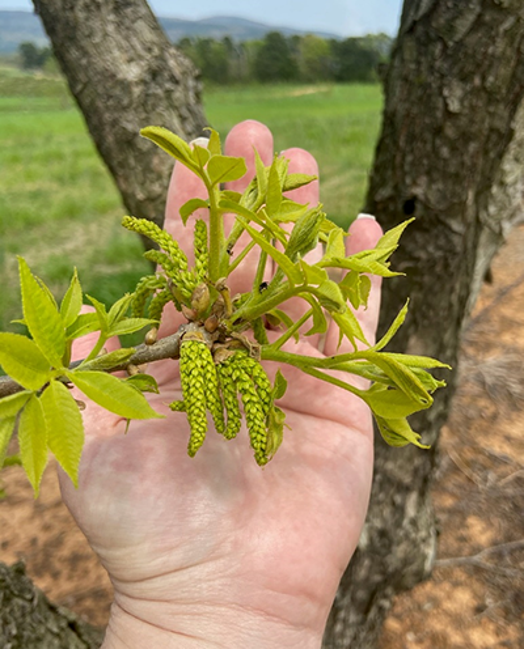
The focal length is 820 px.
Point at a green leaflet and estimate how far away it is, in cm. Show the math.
Position in the image: (41, 317)
Edges: (18, 257), (59, 367)
Size in pixels = √((59 - 18)² + (367 - 257)²) = 117 px
Physical size ≈ 3.3 cm
Depth = focal length × physical size / size in pixels = 820 × 3.3 / 117 = 23.1 cm
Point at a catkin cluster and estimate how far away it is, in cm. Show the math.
Position in the image: (224, 395)
Edges: (181, 343), (267, 459)
Size in pixels = √((267 - 181)² + (459 - 343)²) = 144 px
Physical size ≈ 4.5 cm
Depth = focal length × physical size / size in pixels = 820 × 4.5 / 144 = 25.6 cm
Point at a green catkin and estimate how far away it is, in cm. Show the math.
Position in the image: (194, 391)
Edges: (190, 340), (194, 456)
Size in pixels = √((194 - 190)² + (456 - 340)²) = 116 px
Physical size ≈ 3.5 cm
Depth = focal length × physical size / size in pixels = 820 × 3.5 / 116 = 24.7 cm
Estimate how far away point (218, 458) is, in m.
0.355
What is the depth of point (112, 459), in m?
0.346
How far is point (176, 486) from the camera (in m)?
0.344
